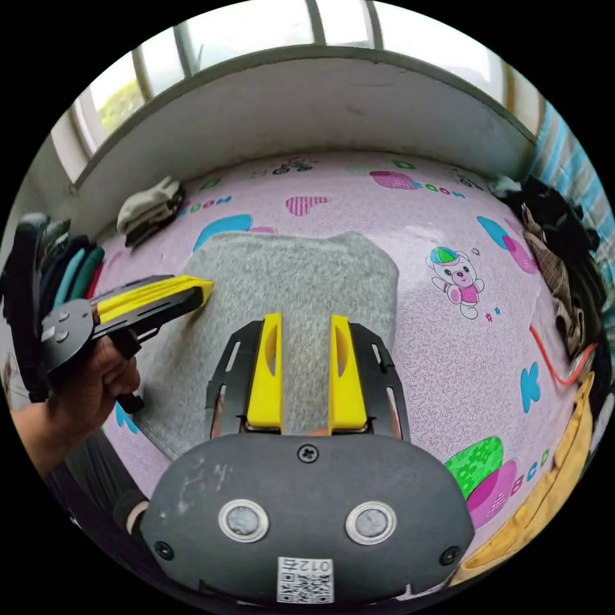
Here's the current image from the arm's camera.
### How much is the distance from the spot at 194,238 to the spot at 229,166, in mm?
About 523 millimeters

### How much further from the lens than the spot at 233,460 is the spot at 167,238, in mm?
About 369 millimeters

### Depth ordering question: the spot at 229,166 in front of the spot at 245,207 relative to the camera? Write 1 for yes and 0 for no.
0

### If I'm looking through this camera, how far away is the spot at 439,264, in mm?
About 273 millimeters

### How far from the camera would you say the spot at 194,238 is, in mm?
About 379 millimeters

